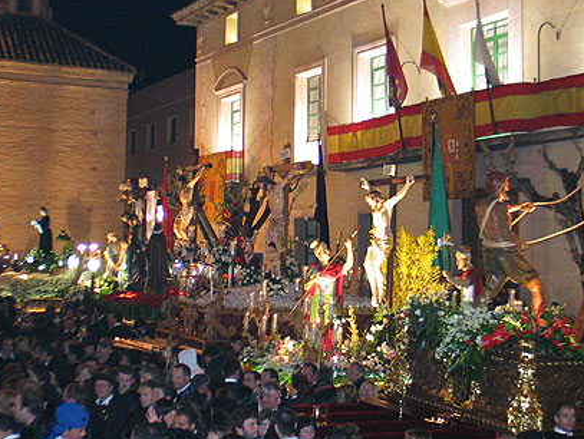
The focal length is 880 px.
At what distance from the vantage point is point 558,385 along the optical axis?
9306 millimetres

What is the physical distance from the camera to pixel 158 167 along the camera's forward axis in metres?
47.3

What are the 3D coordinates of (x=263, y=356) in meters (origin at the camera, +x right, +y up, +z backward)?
(-0.54, -2.58, -16.53)

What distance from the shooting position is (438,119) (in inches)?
849

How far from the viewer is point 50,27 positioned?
44.8 meters

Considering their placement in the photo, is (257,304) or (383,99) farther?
(383,99)

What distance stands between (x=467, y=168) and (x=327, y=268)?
6.01 meters

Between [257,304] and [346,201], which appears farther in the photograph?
[346,201]

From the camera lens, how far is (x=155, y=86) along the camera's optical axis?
4746cm

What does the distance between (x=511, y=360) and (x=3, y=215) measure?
3500 centimetres

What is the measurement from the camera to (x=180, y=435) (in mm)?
6653

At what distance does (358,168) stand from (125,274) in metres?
8.22

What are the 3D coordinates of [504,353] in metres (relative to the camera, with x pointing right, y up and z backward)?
(2.38, -1.51, -9.73)

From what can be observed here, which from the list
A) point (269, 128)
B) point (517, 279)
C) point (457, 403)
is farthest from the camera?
point (269, 128)

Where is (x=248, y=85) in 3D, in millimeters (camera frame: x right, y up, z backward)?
(-1659, 5194, -33962)

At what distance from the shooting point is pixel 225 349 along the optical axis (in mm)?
11158

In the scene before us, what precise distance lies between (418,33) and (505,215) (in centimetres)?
1199

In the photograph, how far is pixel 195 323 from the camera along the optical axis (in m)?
19.9

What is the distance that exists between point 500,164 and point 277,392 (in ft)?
47.4

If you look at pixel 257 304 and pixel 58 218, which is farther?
pixel 58 218

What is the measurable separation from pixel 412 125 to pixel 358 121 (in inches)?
199

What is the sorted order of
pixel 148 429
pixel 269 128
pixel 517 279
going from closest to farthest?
pixel 148 429
pixel 517 279
pixel 269 128

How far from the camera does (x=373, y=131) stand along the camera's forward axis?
80.6ft
